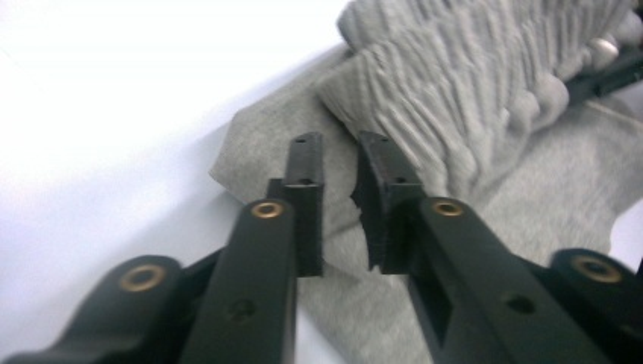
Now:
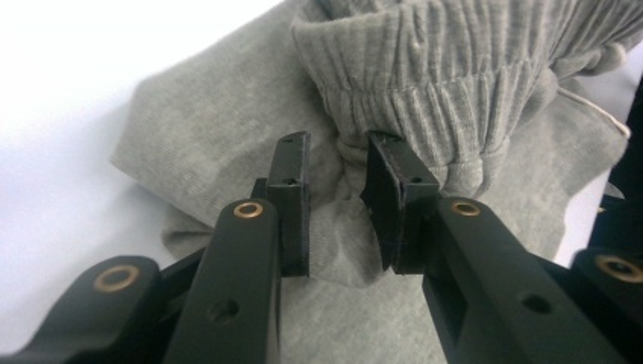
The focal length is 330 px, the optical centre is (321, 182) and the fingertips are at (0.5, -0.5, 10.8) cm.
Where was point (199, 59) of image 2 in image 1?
[279, 94]
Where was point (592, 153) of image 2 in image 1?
[639, 172]
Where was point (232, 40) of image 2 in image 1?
[304, 78]
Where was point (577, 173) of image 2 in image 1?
[623, 192]
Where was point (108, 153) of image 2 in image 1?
[208, 168]
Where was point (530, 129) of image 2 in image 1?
[569, 149]
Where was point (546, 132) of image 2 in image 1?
[588, 152]
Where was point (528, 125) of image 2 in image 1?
[566, 144]
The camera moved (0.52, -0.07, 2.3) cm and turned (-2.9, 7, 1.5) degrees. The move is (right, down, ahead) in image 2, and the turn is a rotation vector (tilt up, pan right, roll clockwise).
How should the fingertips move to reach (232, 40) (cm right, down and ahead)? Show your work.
Same point in image 1: (304, 78)
Lens distortion: small
Corrected for the turn = (304, 78) rotated by (2.9, -7, -1.5) degrees = (259, 59)
Shift in x = 259 - 232 = 27 px
Pixels from centre = 259 - 321 = -62 px
Depth = (focal length * move right - pixels from centre * move ahead) / shift = (330 * 0.52 - (-62) * 2.3) / 27 = (171.6 - (-142.6)) / 27 = 314.2 / 27 = 11.6 cm
Right of the camera = (x - centre x) * depth / focal length = (232 - 321) * 11.6 / 330 = -3.1 cm
Down from the camera = (y - centre y) * depth / focal length = (40 - 182) * 11.6 / 330 = -5.0 cm
From the fingertips = (right, down, depth) - fingertips = (-3.1, -5.0, 11.6) - (0.5, -0.5, 10.8) = (-3.6, -4.5, 0.8) cm
If I closed now, would that point be between the fingertips? no
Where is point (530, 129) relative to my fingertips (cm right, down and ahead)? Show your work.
Same point in image 1: (569, 149)
Lens distortion: small, but the shift is too small to rely on once the turn is undone
Depth by eye ≈ 19.1 cm
Right of the camera = (x - centre x) * depth / focal length = (530 - 321) * 19.1 / 330 = 12.1 cm
Down from the camera = (y - centre y) * depth / focal length = (129 - 182) * 19.1 / 330 = -3.1 cm
From the fingertips = (right, down, depth) - fingertips = (12.1, -3.1, 19.1) - (0.5, -0.5, 10.8) = (11.6, -2.6, 8.3) cm
If I closed now, would that point be between the fingertips? no
